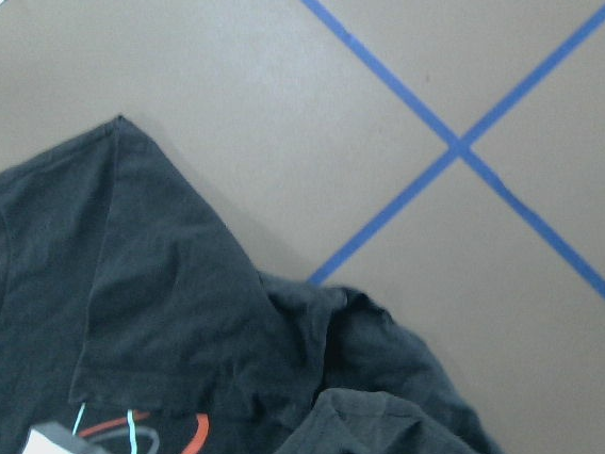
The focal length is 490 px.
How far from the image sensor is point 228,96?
0.418 metres

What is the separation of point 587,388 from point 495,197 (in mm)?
144

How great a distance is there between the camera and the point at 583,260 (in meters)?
0.342

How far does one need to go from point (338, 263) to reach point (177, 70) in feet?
0.727

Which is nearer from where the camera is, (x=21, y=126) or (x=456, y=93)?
(x=456, y=93)

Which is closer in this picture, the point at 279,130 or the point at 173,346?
the point at 173,346

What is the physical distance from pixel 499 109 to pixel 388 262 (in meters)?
0.146

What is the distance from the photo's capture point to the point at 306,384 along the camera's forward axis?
35.1cm

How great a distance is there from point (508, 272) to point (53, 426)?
36.7 centimetres

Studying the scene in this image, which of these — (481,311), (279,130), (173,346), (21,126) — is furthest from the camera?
(21,126)

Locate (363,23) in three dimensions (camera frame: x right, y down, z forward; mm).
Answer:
(51, -169, 406)

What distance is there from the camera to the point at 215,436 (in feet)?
1.208

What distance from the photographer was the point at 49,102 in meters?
0.452

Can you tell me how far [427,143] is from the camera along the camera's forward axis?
378 millimetres

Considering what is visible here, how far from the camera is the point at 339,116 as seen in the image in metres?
0.396

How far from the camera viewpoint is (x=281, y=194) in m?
0.393

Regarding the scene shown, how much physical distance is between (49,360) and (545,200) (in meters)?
0.405

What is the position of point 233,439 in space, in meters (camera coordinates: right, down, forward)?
(-0.050, 0.156, 0.365)

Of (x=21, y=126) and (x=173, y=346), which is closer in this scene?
(x=173, y=346)

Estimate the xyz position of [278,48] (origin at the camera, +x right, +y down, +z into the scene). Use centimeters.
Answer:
(-2.0, -15.2, 41.8)

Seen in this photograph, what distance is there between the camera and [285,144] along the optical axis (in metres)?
0.400

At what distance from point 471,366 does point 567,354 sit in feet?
0.213

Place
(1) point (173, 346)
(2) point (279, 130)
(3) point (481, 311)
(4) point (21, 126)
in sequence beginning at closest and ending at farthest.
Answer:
(3) point (481, 311) < (1) point (173, 346) < (2) point (279, 130) < (4) point (21, 126)
